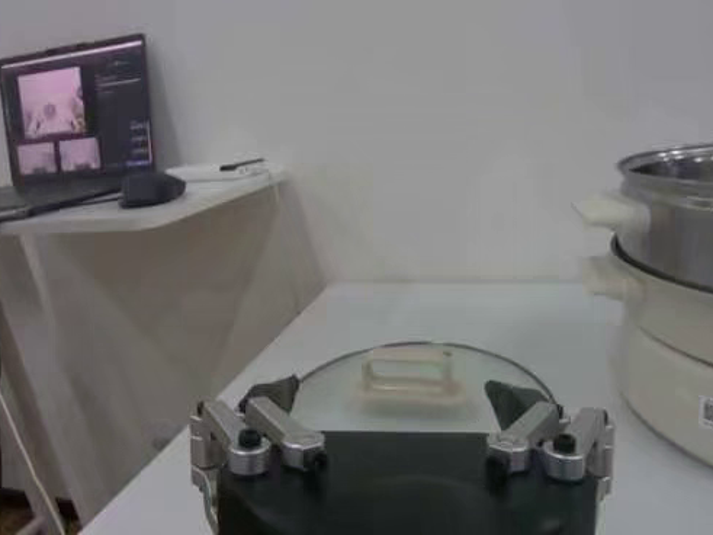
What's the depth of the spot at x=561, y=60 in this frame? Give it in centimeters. 65.1
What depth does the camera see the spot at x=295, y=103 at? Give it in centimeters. 79.8
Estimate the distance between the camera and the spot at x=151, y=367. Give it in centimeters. 110.5
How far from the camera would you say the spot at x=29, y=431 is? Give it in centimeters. 133.7
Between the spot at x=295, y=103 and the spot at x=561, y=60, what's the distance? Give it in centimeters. 41.3
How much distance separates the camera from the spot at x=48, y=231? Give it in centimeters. 59.3
